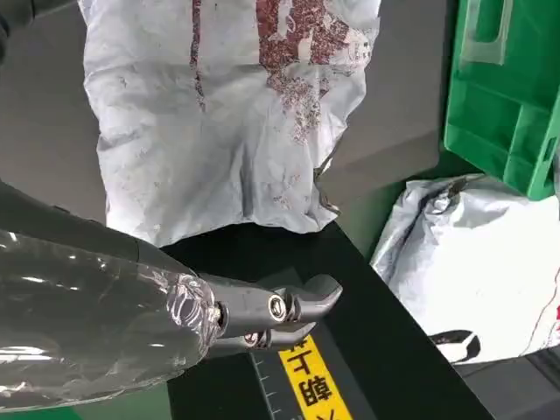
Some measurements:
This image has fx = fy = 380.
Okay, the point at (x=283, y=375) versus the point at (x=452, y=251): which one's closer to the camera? the point at (x=283, y=375)
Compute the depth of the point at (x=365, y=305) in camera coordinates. 208 mm
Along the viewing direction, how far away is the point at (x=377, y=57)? 294 mm
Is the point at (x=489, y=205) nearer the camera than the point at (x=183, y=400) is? no
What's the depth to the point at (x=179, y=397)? 178 mm
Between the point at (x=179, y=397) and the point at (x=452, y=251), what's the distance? 315 mm
